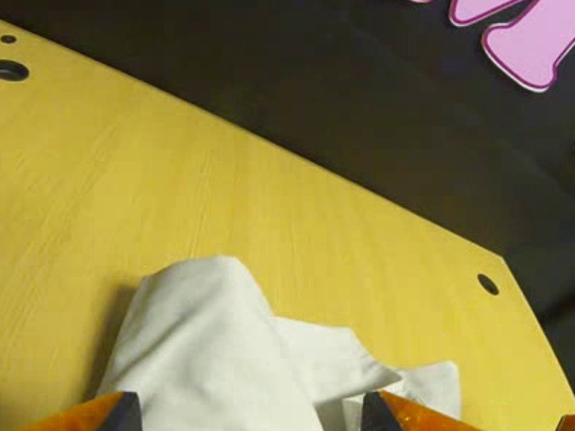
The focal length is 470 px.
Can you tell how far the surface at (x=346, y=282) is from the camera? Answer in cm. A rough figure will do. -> 56 centimeters
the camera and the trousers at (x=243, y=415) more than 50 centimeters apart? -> nope
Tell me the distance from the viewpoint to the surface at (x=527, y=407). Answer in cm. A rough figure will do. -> 55 centimeters
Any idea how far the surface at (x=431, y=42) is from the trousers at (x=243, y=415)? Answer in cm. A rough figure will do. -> 52 centimeters
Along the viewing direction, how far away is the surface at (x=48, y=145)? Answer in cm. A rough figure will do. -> 46 centimeters
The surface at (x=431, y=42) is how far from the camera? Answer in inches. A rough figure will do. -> 21 inches
